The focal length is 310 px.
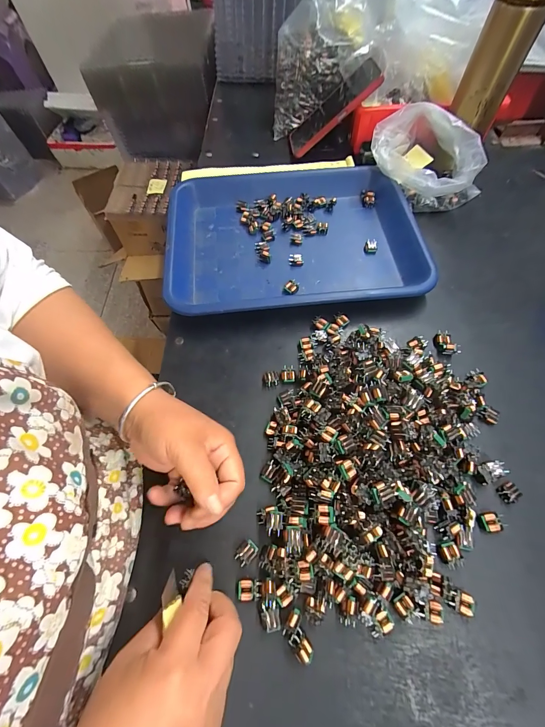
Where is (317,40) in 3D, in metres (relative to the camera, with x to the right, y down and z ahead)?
(0.070, -0.504, 0.483)

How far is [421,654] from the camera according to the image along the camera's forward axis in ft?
0.829

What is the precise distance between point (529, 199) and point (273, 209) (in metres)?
0.397

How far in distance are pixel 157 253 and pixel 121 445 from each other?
74.7 centimetres

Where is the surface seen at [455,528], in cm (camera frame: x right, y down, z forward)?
(16.0, 14.4, 28.0)

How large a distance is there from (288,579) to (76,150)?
82.61 inches

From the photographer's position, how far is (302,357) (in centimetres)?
36.7

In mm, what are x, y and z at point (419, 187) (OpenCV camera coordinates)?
(208, -250, 444)

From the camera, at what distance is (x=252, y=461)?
0.323 m

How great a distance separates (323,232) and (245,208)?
126 millimetres

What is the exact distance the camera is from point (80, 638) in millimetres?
204

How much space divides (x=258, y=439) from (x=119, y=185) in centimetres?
83.3

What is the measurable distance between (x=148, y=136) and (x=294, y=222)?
62.4 centimetres

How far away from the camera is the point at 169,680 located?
0.190 m

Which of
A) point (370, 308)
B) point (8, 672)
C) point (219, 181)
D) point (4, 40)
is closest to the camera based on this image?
point (8, 672)

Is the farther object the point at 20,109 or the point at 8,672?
the point at 20,109

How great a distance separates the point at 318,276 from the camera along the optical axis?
42.9cm

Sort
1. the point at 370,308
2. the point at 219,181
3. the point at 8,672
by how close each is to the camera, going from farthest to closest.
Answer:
the point at 219,181, the point at 370,308, the point at 8,672

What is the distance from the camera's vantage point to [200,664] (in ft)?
0.676

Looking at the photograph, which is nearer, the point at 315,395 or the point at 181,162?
the point at 315,395

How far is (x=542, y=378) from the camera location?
0.361m

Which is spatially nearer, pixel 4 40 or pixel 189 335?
pixel 189 335

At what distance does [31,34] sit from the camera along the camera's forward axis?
1430 mm
